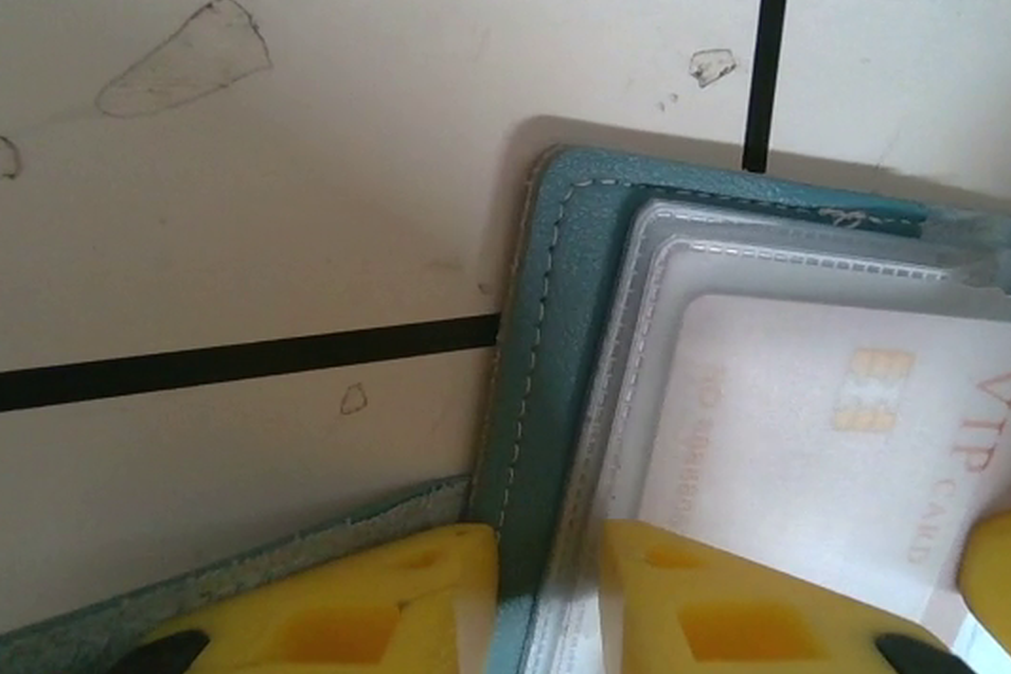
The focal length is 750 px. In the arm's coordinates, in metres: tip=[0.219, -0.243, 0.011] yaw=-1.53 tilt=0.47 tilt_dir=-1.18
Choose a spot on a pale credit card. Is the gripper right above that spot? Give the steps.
Pale credit card: at (837, 442)
Going straight down, the gripper lands at: (539, 553)
Gap right in the image ≈ 0.038 m
Gap up in the image ≈ 0.012 m
Image right, in the arm's axes = (cos(yaw), sin(yaw)) = (cos(-1.53), sin(-1.53)) = (0.041, -0.999)
Image up, in the arm's axes = (-sin(yaw), cos(yaw)) = (0.999, 0.041)
Move = gap right * image right + gap up * image up = 0.038 * (0.041, -0.999) + 0.012 * (0.999, 0.041) = (0.014, -0.037) m
Target = tip + move = (0.219, -0.243) + (0.014, -0.037) = (0.233, -0.280) m
Length of the move = sqrt(0.014^2 + (-0.037)^2) = 0.040 m
Lined up (within 0.02 m)? 0.040 >= 0.02, so no
